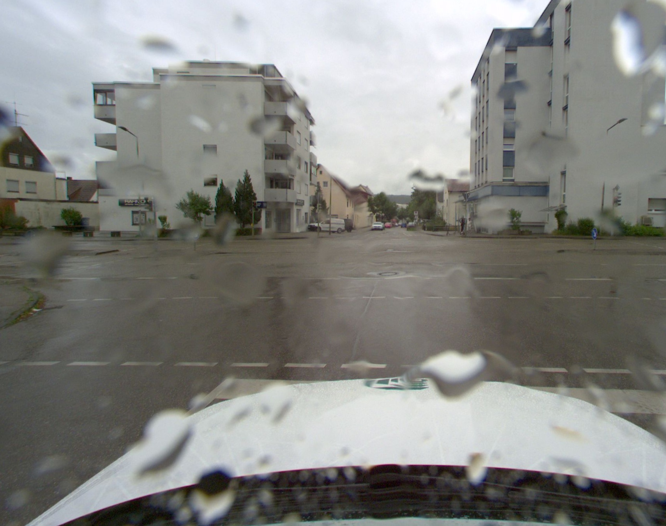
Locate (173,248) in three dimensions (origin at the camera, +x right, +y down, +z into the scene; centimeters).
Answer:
(-849, -86, 2229)

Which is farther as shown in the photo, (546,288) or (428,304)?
(546,288)

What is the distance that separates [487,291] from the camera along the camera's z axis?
9.50 metres

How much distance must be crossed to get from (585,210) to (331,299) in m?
29.0

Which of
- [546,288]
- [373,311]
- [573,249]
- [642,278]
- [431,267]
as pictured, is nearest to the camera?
[373,311]

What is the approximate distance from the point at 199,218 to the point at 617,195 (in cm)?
3420

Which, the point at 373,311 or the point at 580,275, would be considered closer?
the point at 373,311

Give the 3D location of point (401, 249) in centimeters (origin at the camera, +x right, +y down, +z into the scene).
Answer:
(414, -81, 2186)

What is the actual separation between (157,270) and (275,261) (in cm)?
460

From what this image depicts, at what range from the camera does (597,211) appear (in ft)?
92.9

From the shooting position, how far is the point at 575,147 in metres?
28.0

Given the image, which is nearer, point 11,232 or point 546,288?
point 546,288

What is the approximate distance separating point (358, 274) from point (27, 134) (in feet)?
30.2

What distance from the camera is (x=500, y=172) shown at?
3434 centimetres

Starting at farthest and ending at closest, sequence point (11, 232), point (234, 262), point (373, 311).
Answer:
point (11, 232) → point (234, 262) → point (373, 311)

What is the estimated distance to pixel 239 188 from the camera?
3503cm

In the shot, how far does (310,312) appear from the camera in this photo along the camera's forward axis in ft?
25.8

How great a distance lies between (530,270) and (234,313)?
34.6ft

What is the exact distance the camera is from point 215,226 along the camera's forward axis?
37.8 m

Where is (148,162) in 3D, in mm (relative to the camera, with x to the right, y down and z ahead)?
(-18044, -10091, 40627)

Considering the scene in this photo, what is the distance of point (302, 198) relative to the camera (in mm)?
44797

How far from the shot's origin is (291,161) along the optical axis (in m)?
38.2

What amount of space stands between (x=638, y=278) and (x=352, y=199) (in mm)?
64793
